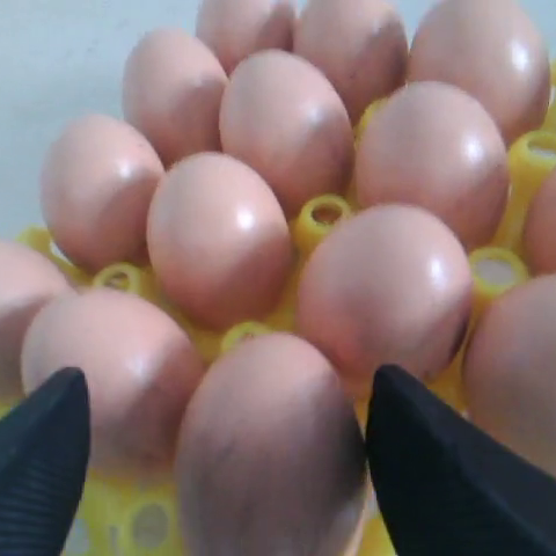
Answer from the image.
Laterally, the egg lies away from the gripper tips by 0.7 cm to the right.
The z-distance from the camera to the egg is 10.6 cm.
